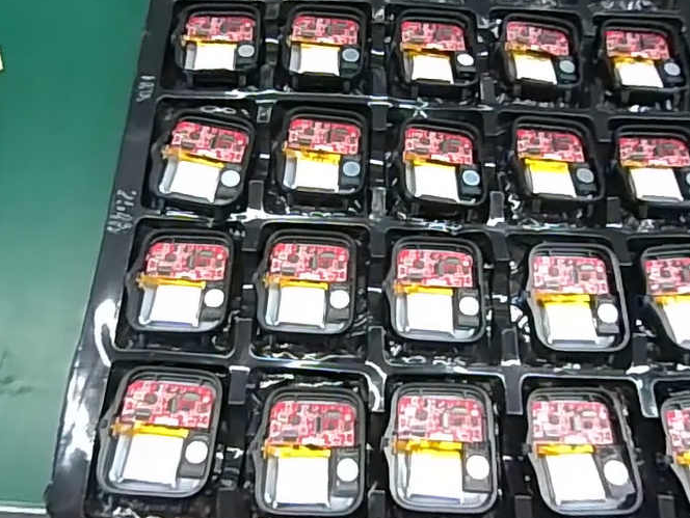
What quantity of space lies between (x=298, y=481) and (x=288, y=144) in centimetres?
13.1

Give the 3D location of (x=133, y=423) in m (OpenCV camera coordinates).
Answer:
(-0.073, 0.057, 0.212)

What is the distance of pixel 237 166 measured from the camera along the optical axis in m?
0.244

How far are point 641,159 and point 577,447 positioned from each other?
12.4 cm

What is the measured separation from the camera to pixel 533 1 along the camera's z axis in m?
0.275

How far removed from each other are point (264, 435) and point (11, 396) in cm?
10.7

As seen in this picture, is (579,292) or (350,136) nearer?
(579,292)

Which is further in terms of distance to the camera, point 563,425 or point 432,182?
point 432,182

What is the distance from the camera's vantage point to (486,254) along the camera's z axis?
236 mm

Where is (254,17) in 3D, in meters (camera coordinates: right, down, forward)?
(-0.043, -0.115, 0.270)

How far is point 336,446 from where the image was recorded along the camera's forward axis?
21.4 cm

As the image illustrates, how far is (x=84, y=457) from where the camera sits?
8.13 inches

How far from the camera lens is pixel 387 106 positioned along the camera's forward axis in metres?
0.251

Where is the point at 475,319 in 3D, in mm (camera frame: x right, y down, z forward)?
(50, 22, 225)

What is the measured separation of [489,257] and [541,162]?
1.94 inches

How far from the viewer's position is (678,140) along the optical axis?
0.826ft

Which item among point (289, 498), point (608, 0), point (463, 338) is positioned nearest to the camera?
point (289, 498)

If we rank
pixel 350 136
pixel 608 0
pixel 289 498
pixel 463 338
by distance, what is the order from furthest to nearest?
1. pixel 608 0
2. pixel 350 136
3. pixel 463 338
4. pixel 289 498

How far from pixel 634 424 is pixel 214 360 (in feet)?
0.519

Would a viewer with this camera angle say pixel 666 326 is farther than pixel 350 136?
No

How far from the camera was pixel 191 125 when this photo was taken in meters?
0.248

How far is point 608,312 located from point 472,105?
106 millimetres

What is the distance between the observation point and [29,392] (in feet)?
0.790
